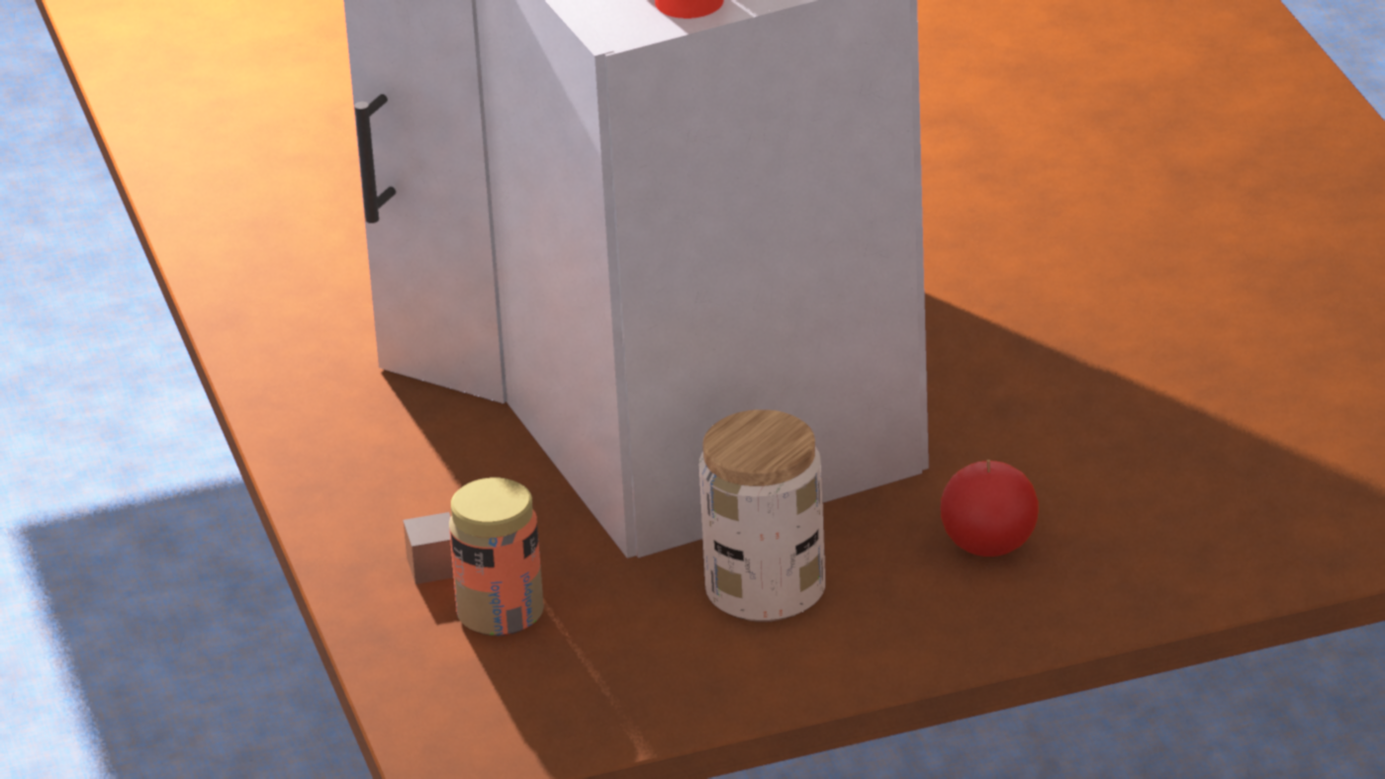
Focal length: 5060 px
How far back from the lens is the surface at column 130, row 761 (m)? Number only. 5.00
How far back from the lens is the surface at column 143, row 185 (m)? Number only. 4.34
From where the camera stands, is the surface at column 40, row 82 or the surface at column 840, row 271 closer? surface at column 840, row 271
